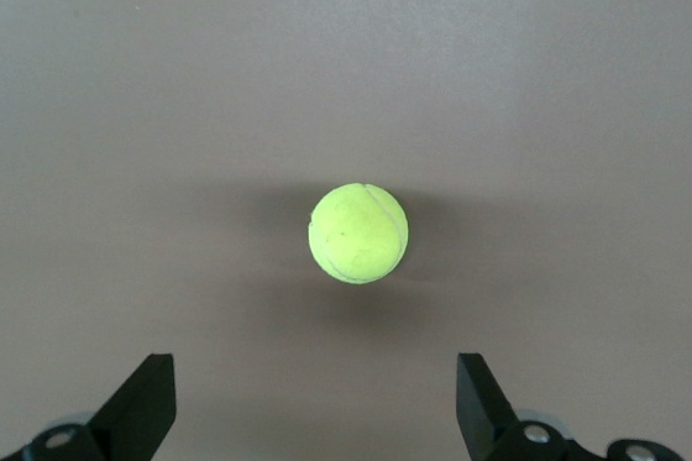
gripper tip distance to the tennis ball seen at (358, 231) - 13.8 cm
